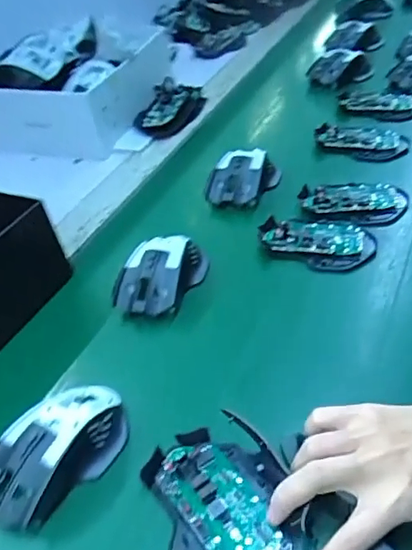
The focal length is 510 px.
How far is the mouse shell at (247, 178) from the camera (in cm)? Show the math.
Endpoints: (208, 179), (280, 179)
Actual span ≈ 8.3 cm
Span in pixels = 280 − 208 = 72 px
Distance = focal length × actual span ÷ span in pixels = 510 × 8.3 ÷ 72 = 58.8 cm
